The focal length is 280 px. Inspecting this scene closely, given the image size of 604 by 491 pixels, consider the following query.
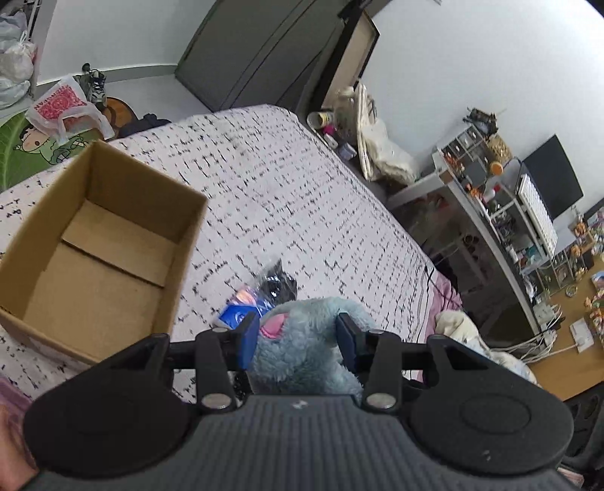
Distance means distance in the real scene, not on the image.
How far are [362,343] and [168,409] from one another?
0.249ft

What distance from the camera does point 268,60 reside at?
1.128 m

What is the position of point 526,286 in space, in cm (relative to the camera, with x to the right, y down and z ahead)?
(101.6, 15.4, 94.4)

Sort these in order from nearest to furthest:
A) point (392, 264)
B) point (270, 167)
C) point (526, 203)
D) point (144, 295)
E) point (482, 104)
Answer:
point (144, 295)
point (270, 167)
point (392, 264)
point (526, 203)
point (482, 104)

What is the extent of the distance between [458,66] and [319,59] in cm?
60.4

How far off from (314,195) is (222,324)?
1.236ft

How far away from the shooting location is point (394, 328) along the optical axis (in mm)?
474

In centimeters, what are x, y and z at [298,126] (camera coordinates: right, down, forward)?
(-0.1, -34.7, 72.6)

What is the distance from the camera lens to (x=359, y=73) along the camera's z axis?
100.7cm

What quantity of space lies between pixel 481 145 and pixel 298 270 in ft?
3.004

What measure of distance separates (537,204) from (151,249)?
4.015ft

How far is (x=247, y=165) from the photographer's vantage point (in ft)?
1.639

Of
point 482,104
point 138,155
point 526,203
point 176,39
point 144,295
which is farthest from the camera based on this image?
point 176,39

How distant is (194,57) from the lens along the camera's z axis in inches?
48.99

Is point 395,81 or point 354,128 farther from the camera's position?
point 395,81

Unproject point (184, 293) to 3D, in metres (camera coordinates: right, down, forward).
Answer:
(-0.134, 0.048, 0.310)

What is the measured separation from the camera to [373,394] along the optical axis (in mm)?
63

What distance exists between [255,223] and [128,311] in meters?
0.240

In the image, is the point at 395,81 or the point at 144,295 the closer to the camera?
the point at 144,295

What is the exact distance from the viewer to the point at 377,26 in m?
0.873

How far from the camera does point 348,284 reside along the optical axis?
48.3 cm

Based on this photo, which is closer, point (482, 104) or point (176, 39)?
point (482, 104)

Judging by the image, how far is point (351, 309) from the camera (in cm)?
15.1
